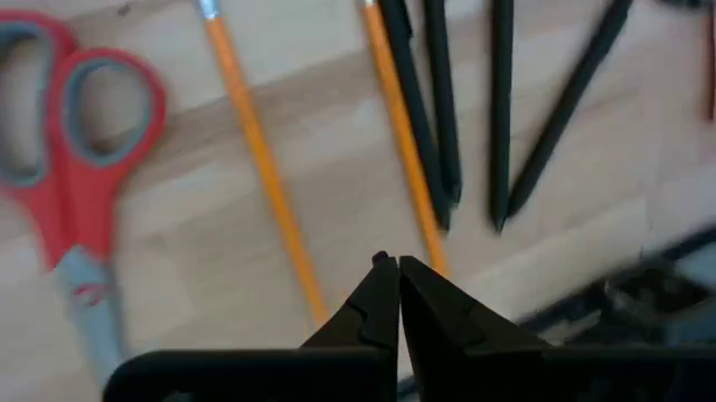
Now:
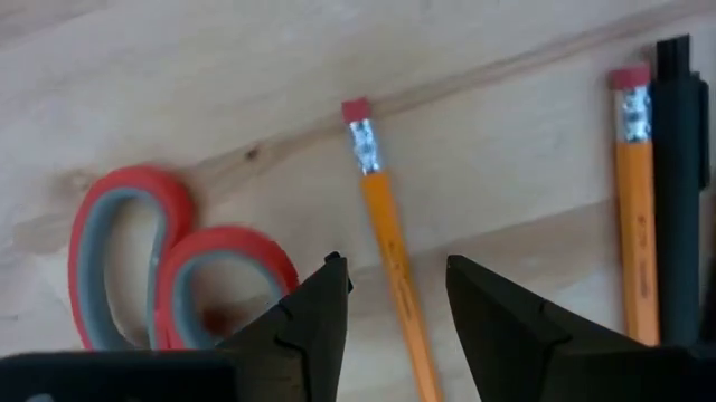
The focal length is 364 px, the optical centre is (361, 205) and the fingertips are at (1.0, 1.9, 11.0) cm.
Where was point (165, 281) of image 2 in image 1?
[52, 96]
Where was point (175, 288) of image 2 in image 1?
[62, 102]
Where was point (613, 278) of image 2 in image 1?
[381, 102]
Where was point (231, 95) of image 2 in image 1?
out of view
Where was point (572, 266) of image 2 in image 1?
[354, 94]
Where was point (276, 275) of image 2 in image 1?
[150, 95]
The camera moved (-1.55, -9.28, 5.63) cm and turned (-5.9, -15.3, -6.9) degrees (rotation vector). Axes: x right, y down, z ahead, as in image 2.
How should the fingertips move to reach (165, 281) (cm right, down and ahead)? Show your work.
Match in image 1: (52, 96)
Lens distortion: small
With the camera's turn undone = (52, 96) rotated by (5.9, 15.3, 6.9) degrees = (198, 48)
Shift in y = 48 - 281 = -233 px
Pixels from centre = 48 - 205 = -157 px
Depth = (focal length * move down - pixels from centre * move ahead) / shift = (364 * (-9.28) - (-157) * 5.63) / (-233) = (-3377.92 - (-883.91)) / (-233) = -2494.01 / (-233) = 10.7 cm
Right of the camera = (x - centre x) * depth / focal length = (165 - 361) * 10.7 / 364 = -5.8 cm
Down from the camera = (y - centre y) * depth / focal length = (281 - 205) * 10.7 / 364 = 2.2 cm
From the fingertips = (right, down, depth) - fingertips = (-5.8, 2.2, 10.7) - (1.0, 1.9, 11.0) = (-6.8, 0.3, -0.3) cm
Between the fingers? no
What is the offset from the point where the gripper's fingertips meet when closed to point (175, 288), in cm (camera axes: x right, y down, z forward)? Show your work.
Match in image 1: (62, 102)
Lens distortion: small
With the camera's turn undone = (62, 102) rotated by (5.9, 15.3, 6.9) degrees = (205, 53)
Shift in y = 53 - 288 = -235 px
Pixels from centre = 53 - 205 = -152 px
Depth = (focal length * move down - pixels from centre * move ahead) / shift = (364 * (-9.28) - (-152) * 5.63) / (-235) = (-3377.92 - (-855.76)) / (-235) = -2522.16 / (-235) = 10.7 cm
Right of the camera = (x - centre x) * depth / focal length = (175 - 361) * 10.7 / 364 = -5.5 cm
Down from the camera = (y - centre y) * depth / focal length = (288 - 205) * 10.7 / 364 = 2.4 cm
From the fingertips = (right, down, depth) - fingertips = (-5.5, 2.4, 10.7) - (1.0, 1.9, 11.0) = (-6.5, 0.5, -0.3) cm
Between the fingers? no
